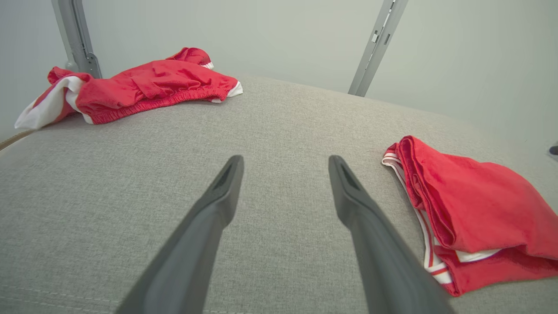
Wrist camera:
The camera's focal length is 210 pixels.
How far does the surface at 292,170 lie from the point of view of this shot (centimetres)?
about 25.6 cm

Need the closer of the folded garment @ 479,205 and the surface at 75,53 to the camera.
the folded garment @ 479,205

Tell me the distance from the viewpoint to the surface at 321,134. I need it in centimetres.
about 32.5 cm

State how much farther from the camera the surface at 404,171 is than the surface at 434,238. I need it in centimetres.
about 4.5 cm

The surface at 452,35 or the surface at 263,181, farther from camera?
the surface at 452,35

